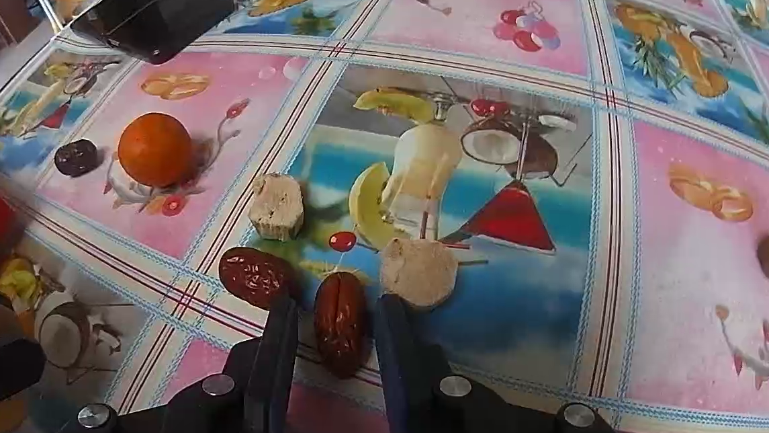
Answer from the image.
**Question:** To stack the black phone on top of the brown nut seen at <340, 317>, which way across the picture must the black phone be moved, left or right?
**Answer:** Right.

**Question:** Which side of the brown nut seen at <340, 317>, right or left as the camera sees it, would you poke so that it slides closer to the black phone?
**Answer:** Right.

